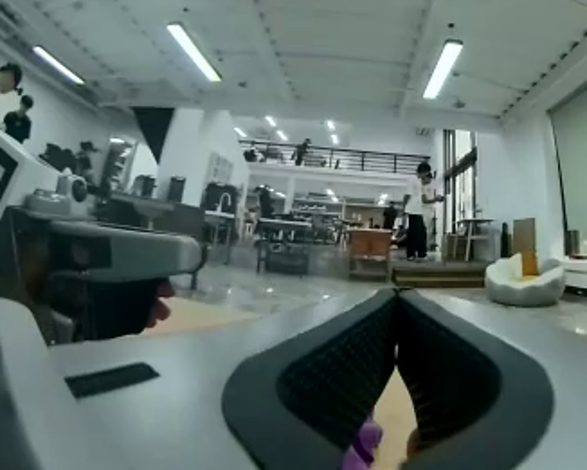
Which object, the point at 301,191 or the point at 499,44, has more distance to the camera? the point at 301,191
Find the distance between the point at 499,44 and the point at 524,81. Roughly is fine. 3 feet
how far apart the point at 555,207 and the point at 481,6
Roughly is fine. 9 feet
